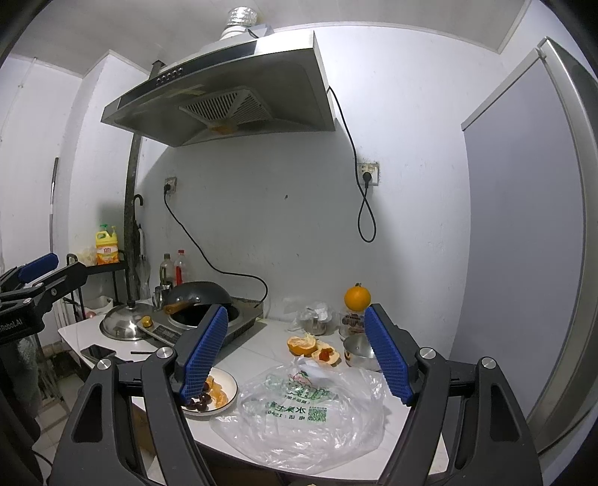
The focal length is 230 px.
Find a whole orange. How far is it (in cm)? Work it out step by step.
Position in the image: (358, 297)
Opposite edges: (348, 308), (366, 288)
Size in pixels = √((366 − 348)² + (308 − 288)²) = 27 px
Real size ≈ 9.3 cm
Depth = focal length × real size / size in pixels = 230 × 9.3 / 27 = 79.2 cm
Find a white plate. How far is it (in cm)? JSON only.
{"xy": [223, 378], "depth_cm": 49.9}
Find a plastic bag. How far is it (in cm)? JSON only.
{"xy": [304, 415], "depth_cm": 41.1}
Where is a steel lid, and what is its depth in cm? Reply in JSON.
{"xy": [117, 324], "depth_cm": 64.6}
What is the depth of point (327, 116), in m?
0.741
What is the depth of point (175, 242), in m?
1.109
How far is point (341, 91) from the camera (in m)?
0.860
